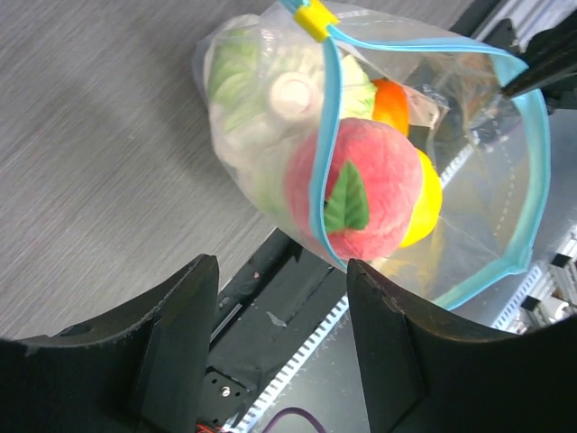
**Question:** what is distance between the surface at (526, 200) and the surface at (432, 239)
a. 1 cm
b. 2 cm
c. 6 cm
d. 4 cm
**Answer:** c.

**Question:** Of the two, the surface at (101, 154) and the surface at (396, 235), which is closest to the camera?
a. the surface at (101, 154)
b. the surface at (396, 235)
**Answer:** b.

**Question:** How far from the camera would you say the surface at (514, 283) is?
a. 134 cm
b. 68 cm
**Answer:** b.

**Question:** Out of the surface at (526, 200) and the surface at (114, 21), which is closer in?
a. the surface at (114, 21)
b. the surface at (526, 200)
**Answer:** b.

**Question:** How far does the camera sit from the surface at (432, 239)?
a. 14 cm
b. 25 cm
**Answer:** b.

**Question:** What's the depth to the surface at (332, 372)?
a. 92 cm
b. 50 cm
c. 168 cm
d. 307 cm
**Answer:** b.

